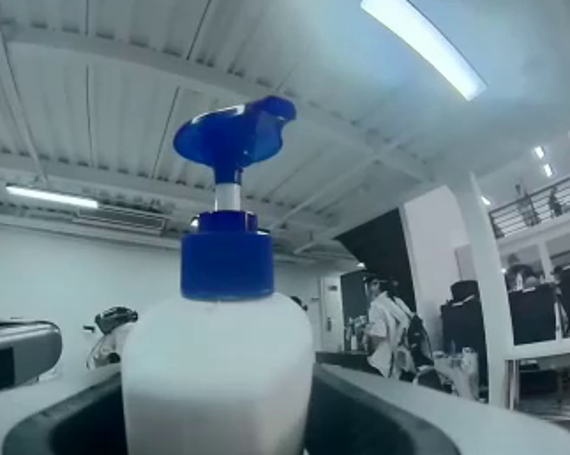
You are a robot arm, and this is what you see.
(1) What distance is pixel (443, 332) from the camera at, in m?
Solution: 2.75
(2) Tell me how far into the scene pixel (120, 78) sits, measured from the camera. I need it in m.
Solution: 1.60
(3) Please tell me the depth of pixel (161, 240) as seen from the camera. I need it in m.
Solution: 3.81
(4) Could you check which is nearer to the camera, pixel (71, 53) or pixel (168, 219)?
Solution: pixel (71, 53)
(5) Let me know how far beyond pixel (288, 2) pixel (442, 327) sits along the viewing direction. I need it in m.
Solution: 1.63
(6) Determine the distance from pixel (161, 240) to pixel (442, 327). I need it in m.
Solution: 4.03
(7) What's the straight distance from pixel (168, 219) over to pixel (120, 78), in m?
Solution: 2.57
